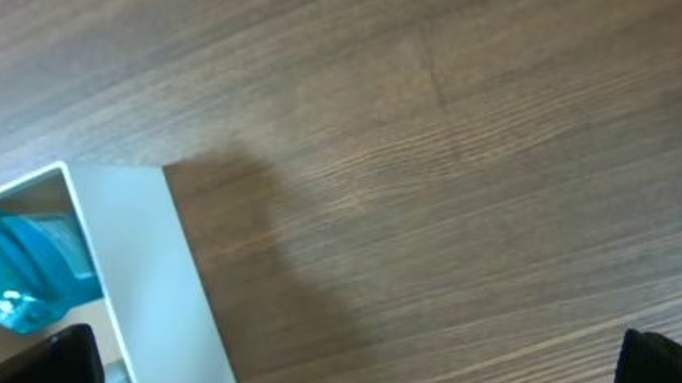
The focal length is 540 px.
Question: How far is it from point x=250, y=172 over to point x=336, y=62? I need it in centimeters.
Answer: 9.9 cm

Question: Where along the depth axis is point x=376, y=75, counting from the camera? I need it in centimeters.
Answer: 36.7 cm

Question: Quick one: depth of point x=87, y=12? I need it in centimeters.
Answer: 41.5 cm

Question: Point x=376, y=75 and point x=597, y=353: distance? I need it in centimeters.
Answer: 23.0 cm

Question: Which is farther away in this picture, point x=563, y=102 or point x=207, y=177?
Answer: Point x=207, y=177

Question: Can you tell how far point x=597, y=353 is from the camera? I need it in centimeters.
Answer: 33.8 cm

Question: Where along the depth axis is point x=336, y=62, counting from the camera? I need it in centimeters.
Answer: 37.3 cm

